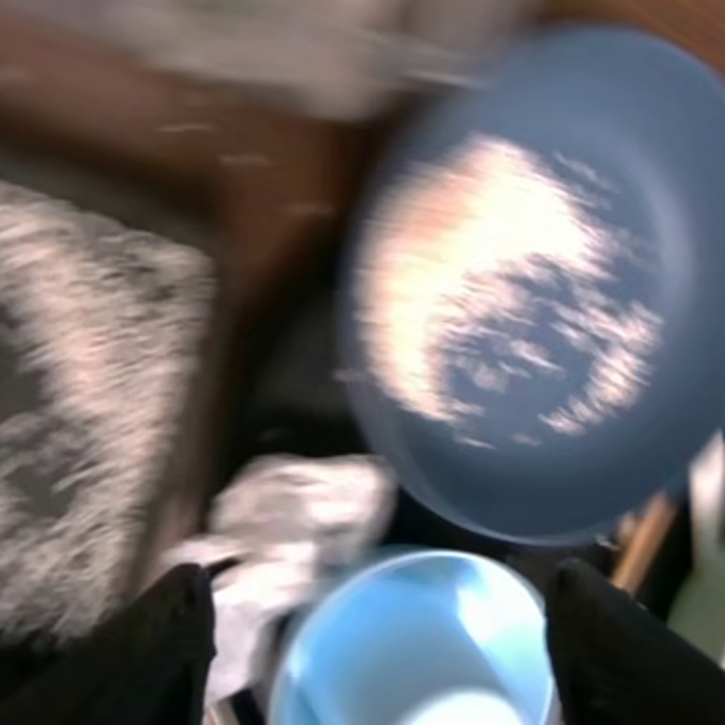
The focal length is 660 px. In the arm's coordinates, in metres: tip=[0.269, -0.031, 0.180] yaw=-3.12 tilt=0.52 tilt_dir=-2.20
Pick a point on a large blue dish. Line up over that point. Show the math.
Large blue dish: at (599, 99)
Spot straight below the gripper: (231, 426)
Gap right in the image ≈ 0.147 m
Gap up in the image ≈ 0.138 m
Image right, in the arm's axes = (cos(yaw), sin(yaw)) = (cos(-3.12), sin(-3.12)) = (-1.000, -0.022)
Image up, in the arm's axes = (-sin(yaw), cos(yaw)) = (0.022, -1.000)
Move = gap right · image right + gap up · image up = 0.147 · (-1.000, -0.022) + 0.138 · (0.022, -1.000) = (-0.144, -0.141) m
Target = tip + move = (0.269, -0.031) + (-0.144, -0.141) = (0.125, -0.172) m
Length of the move = √((-0.144)² + (-0.141)²) = 0.202 m
Already lined up (within 0.02 m)? 0.202 ≥ 0.02, so no
